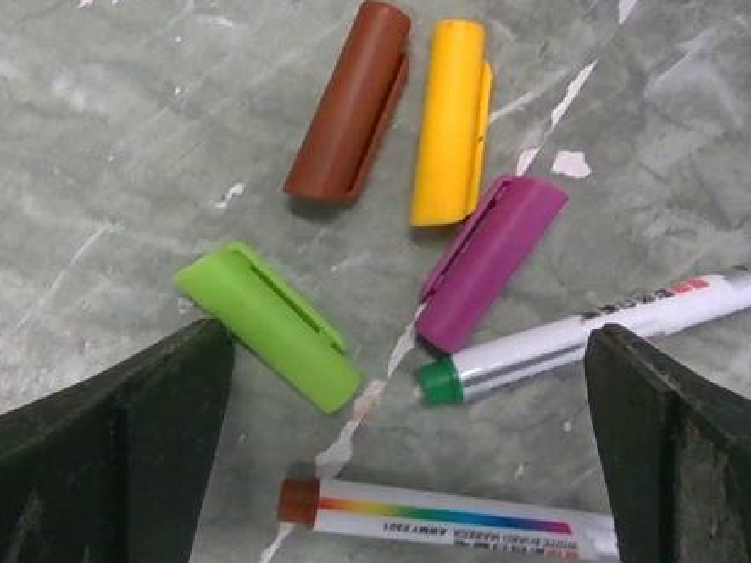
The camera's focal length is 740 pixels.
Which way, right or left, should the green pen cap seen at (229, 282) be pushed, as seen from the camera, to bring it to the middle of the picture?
Right
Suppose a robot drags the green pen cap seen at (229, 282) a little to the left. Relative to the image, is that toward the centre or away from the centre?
Away from the centre
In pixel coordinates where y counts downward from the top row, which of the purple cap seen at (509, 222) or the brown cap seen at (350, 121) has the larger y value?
The purple cap
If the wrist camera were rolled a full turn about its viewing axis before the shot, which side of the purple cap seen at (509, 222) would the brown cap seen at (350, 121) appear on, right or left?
Left
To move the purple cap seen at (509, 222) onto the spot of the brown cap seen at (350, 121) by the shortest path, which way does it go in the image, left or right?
Left
